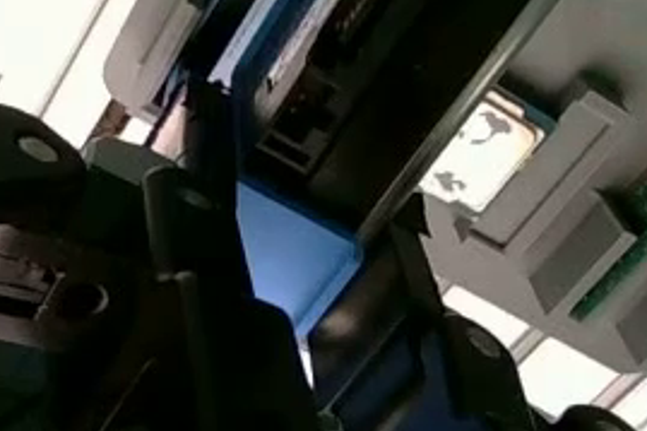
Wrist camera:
- the grey holder block at (590, 239) maximum length: 3.4 cm
- sensor-to-grey holder block at (590, 239) distance: 28.1 cm
